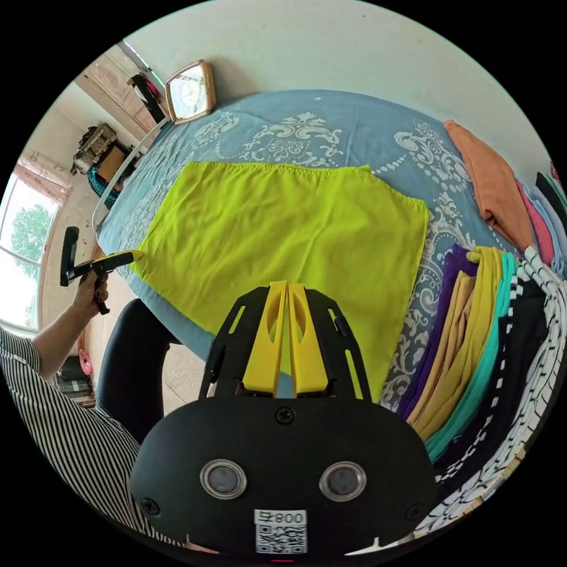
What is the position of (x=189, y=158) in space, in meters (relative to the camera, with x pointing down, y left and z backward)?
(-0.537, 0.402, -0.491)

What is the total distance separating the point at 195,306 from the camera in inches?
11.98

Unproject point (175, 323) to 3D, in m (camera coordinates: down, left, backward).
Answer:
(0.083, 0.259, -0.334)

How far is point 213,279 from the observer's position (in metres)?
0.313

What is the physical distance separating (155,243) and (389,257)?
1.900 ft

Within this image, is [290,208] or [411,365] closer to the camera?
[411,365]

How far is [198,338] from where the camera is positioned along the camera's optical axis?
310 millimetres

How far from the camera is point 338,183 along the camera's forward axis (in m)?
0.284

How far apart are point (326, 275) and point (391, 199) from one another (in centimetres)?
20.0

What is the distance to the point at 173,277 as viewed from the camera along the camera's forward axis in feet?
1.130

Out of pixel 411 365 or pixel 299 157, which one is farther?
pixel 299 157

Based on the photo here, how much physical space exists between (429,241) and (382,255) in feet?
0.424

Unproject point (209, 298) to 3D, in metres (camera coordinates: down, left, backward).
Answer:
(0.019, 0.149, -0.305)

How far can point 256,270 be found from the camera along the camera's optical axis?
0.983ft

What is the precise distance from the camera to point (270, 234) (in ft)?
1.015

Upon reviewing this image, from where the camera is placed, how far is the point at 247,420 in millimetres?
43

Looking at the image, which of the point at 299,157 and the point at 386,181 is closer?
the point at 386,181

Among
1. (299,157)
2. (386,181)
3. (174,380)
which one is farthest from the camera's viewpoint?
(174,380)

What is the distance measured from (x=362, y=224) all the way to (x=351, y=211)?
33 millimetres

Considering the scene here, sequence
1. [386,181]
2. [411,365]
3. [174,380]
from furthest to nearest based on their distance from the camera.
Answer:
[174,380], [386,181], [411,365]

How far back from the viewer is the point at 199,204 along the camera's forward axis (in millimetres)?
377

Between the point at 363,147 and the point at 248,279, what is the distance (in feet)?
1.496

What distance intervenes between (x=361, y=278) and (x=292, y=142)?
0.446m
